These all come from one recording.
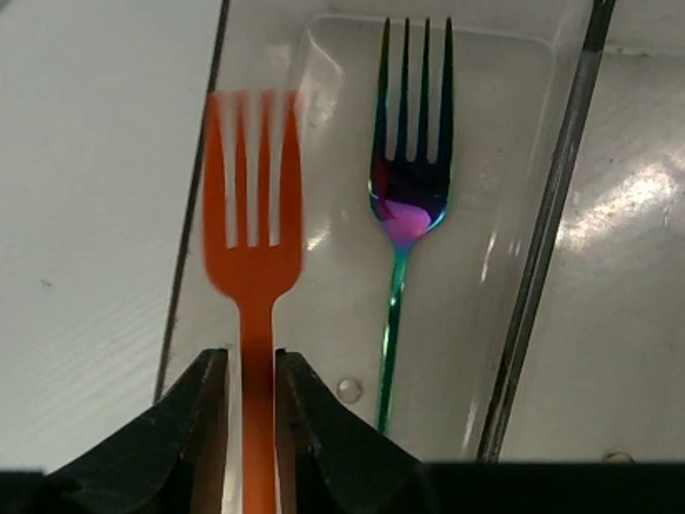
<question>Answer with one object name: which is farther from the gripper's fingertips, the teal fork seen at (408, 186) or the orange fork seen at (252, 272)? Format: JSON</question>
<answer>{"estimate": "teal fork"}</answer>
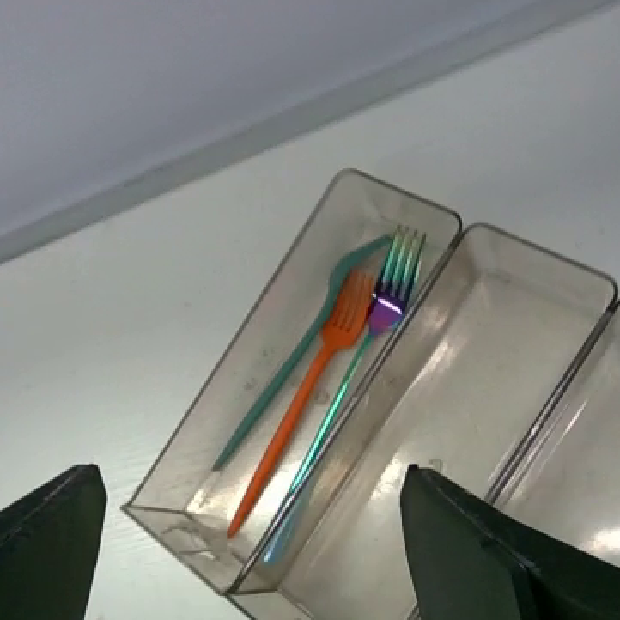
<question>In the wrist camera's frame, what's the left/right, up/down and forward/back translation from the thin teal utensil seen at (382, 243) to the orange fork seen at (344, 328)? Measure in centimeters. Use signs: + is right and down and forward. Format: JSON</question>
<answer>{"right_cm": -2.3, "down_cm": 5.1, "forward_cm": 0.0}</answer>
